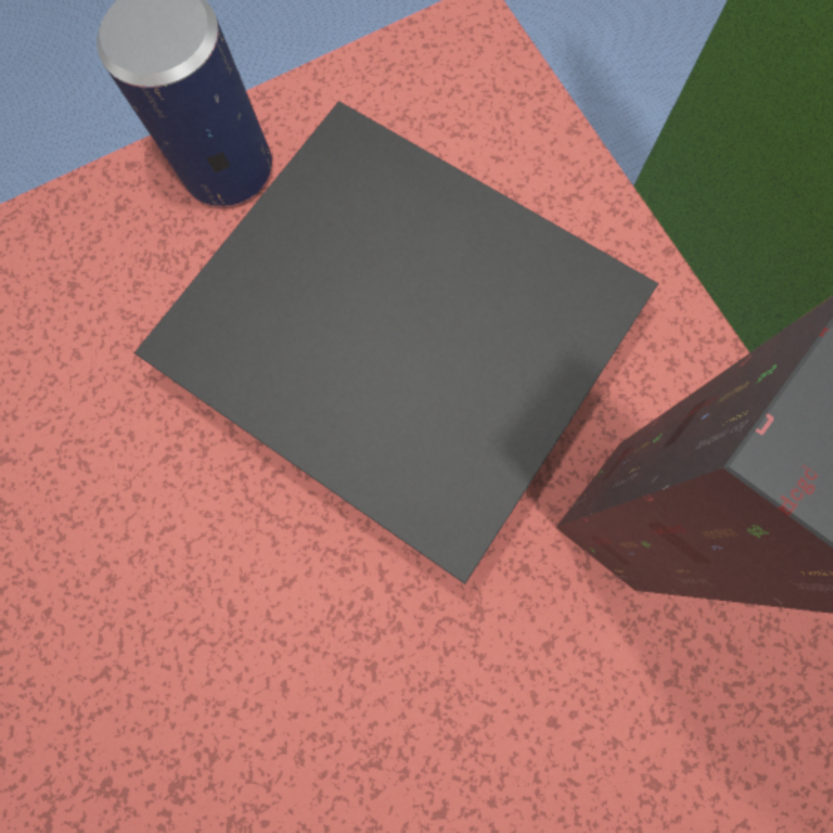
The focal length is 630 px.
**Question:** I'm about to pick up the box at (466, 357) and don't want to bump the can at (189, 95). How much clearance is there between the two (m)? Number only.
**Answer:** 0.020

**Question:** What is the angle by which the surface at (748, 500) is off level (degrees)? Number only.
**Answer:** 90

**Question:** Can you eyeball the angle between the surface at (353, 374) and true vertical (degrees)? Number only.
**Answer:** 90

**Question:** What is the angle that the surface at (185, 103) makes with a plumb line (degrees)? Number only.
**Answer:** 0

